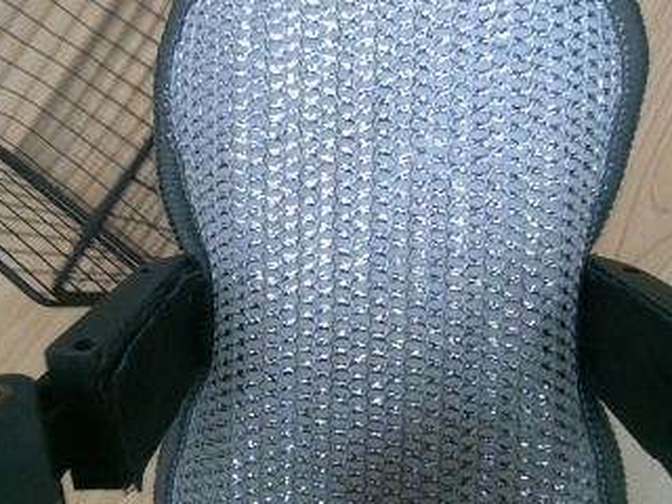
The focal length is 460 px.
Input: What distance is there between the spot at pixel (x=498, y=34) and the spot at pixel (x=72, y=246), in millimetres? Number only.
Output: 235
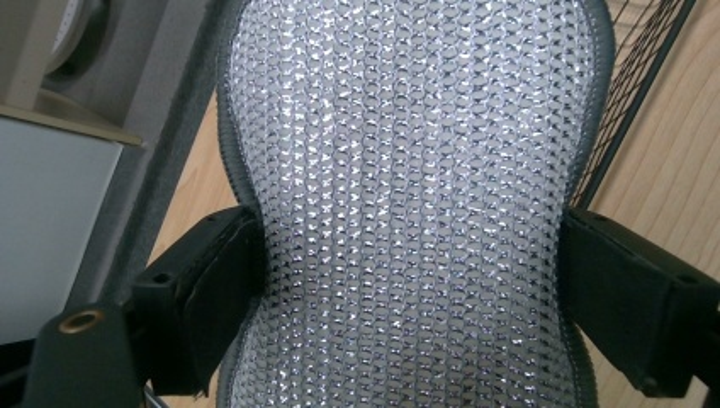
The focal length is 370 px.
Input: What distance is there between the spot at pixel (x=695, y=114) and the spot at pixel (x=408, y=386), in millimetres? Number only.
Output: 236
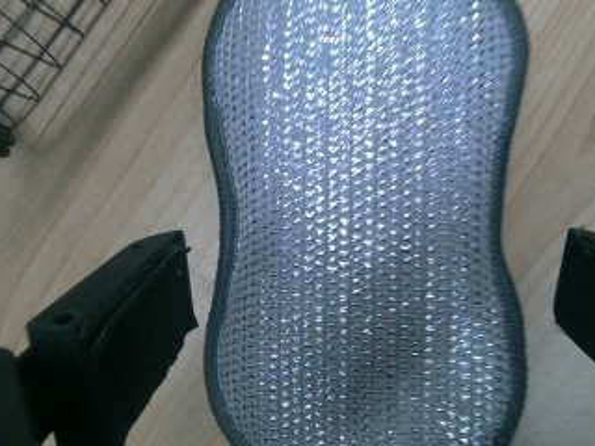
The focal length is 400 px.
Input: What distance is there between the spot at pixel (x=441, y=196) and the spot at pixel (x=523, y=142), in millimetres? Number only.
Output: 34
